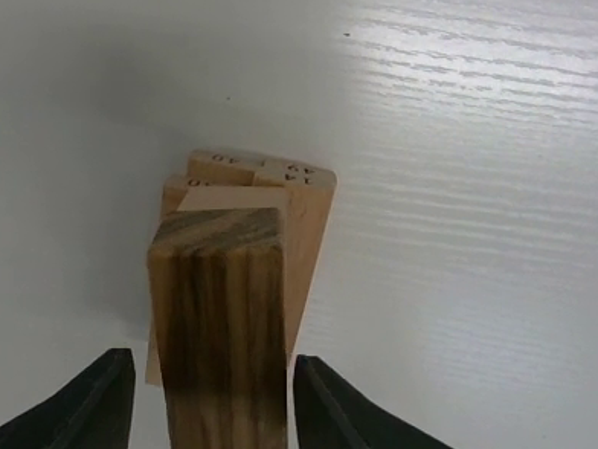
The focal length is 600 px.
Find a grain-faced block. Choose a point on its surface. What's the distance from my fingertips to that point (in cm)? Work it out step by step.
Where the fingertips would meet: pixel (208, 363), depth ≈ 14.9 cm
Grain-faced block: pixel (214, 260), depth ≈ 12.9 cm
Forward = object depth - fingertip depth = 12.9 - 14.9 = -2.0 cm
Right of the fingertips ≈ 0.2 cm
Down from the fingertips ≈ -2.5 cm
Straight-line distance = √(forward² + right² + down²) = √((-2.0)² + 0.2² + (-2.5)²) = 3.2 cm
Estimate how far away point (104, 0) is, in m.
0.19
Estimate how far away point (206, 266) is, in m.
0.13
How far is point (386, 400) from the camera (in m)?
0.24
